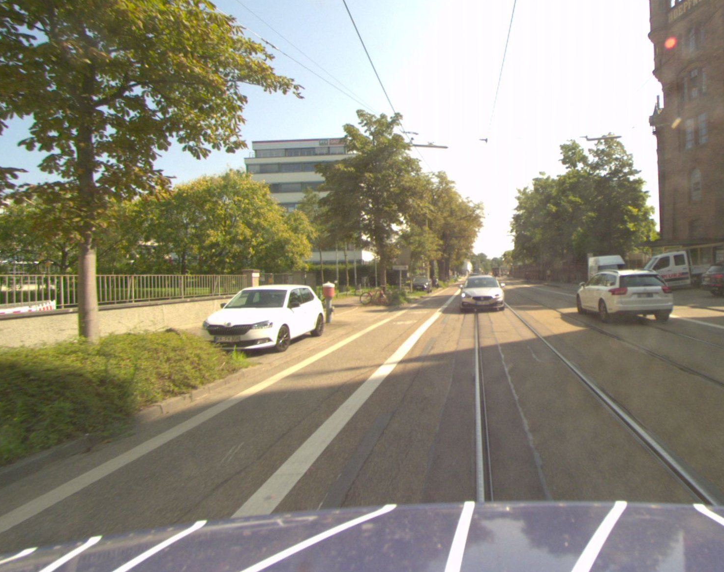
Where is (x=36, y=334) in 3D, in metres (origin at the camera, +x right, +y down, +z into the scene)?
(-6.29, 0.97, 10.99)

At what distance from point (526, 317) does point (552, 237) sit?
4966 cm

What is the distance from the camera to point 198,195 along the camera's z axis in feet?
99.4

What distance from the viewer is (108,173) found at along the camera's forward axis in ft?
26.4

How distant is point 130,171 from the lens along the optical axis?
316 inches

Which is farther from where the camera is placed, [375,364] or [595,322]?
[595,322]

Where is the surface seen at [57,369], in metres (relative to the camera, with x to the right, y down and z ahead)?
(-3.35, 0.96, 6.22)

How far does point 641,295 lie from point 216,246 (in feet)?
76.3

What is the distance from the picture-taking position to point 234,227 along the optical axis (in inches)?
1236

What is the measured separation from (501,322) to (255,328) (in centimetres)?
731

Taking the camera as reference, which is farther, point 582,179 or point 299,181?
point 299,181

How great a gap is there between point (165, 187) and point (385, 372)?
168 inches

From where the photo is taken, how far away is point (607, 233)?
2187 inches

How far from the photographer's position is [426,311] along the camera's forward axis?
2023cm

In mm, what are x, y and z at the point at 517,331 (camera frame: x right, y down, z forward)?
(4243, 1237, 11525)

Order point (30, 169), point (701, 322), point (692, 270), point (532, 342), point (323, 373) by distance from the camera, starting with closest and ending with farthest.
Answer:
point (30, 169) < point (323, 373) < point (532, 342) < point (701, 322) < point (692, 270)

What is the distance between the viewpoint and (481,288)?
18.3 m

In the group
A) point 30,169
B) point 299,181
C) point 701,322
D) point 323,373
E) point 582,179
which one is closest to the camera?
point 30,169

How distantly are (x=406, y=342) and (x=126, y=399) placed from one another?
6458 millimetres

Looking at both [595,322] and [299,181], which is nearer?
[595,322]

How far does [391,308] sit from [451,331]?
35.7 ft

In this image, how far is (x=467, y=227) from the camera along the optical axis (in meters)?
54.0

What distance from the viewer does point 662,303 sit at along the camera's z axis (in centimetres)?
927
